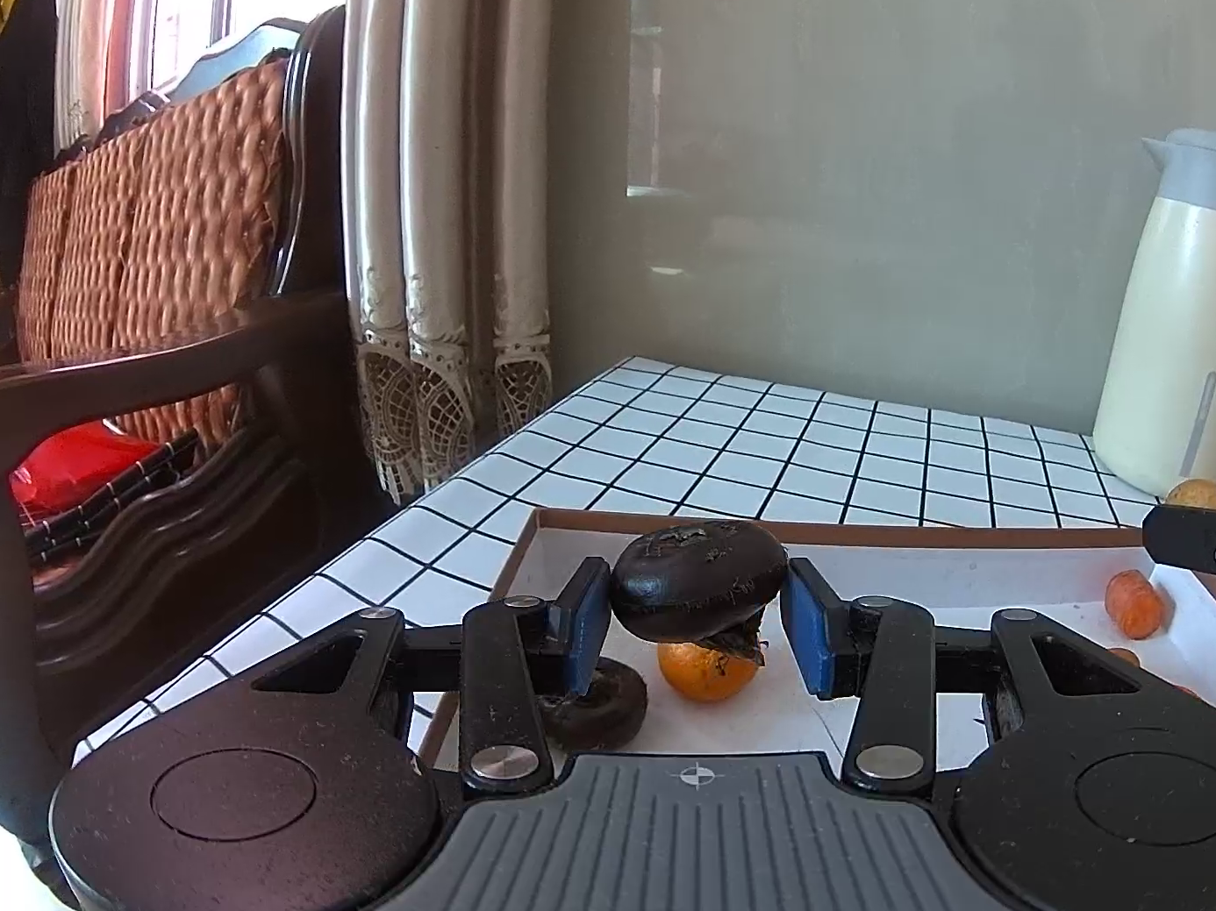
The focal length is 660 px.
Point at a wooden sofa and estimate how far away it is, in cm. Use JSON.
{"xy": [173, 302], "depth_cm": 63.7}
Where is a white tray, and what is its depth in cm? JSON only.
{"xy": [919, 573], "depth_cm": 28.5}
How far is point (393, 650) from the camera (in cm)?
8.4
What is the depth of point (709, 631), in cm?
13.2
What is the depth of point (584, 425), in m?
0.487
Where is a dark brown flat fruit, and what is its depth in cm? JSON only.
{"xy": [697, 580], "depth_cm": 13.2}
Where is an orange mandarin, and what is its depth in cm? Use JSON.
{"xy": [708, 672], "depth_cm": 22.9}
